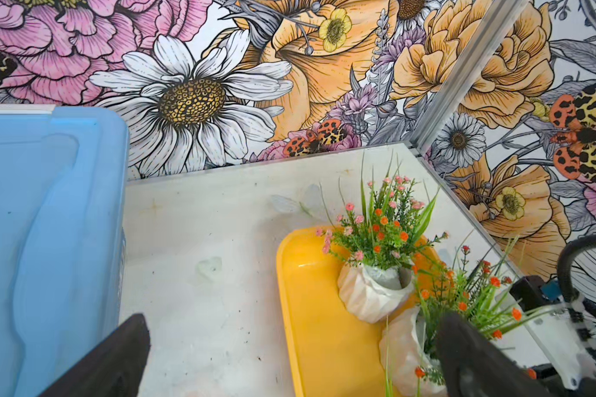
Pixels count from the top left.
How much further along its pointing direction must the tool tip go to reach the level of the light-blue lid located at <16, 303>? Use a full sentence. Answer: Ignoring sideways offset, the light-blue lid located at <16, 303> is ahead of the fingertips along the approach axis by 7.8 centimetres.
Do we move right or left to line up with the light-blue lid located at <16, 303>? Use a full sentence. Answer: In this image, the light-blue lid located at <16, 303> sits on the gripper's left.
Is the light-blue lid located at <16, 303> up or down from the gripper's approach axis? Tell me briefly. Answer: Shift down.
